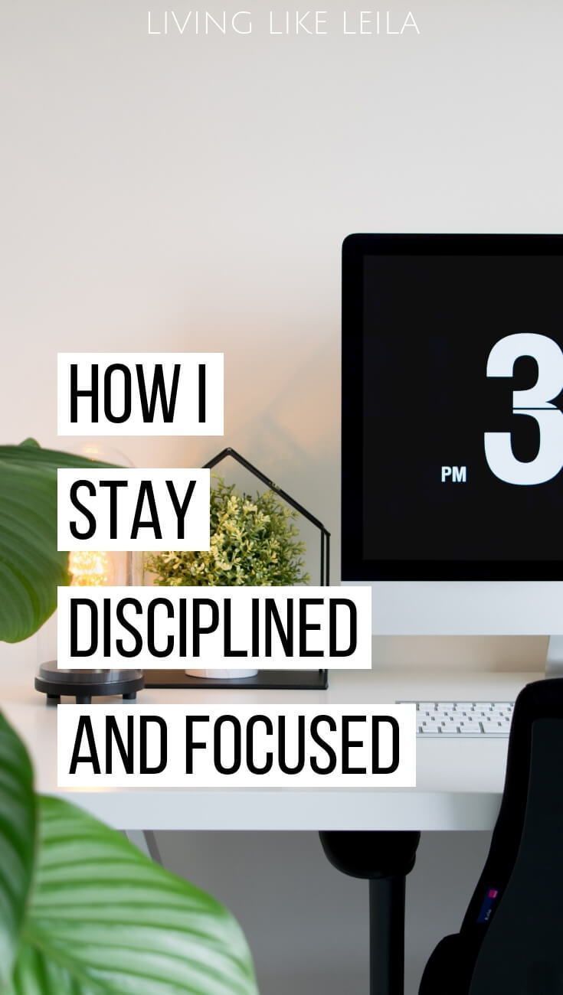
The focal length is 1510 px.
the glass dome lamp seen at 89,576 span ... 0.9 feet.
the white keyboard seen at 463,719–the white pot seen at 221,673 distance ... 1.0 feet.
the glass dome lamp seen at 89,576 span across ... 0.4 feet.
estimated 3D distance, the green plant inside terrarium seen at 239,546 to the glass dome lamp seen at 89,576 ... 0.6 feet.
